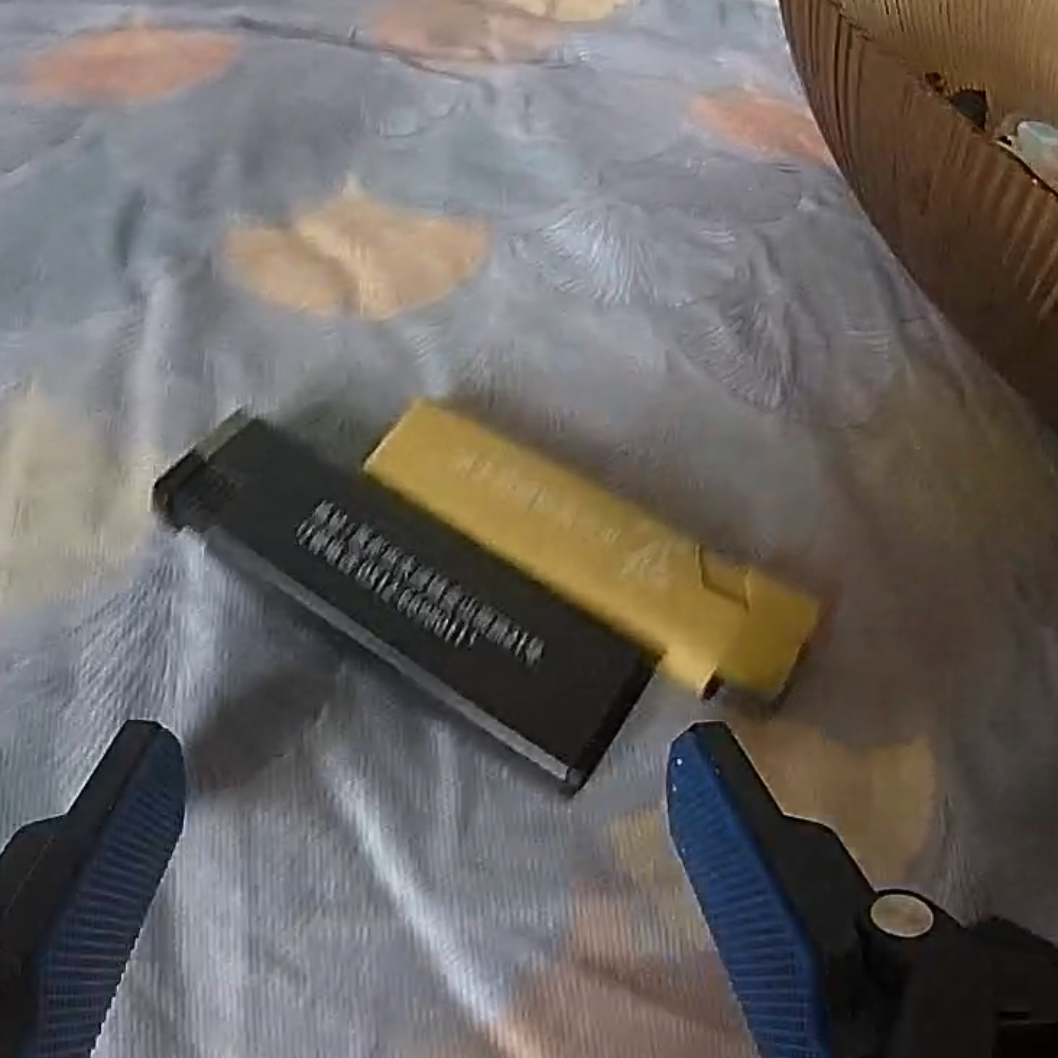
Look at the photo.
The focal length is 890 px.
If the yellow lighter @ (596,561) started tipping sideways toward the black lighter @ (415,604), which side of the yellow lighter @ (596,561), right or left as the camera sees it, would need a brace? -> Left.
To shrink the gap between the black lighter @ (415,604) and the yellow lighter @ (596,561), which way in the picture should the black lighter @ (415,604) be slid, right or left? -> Right.
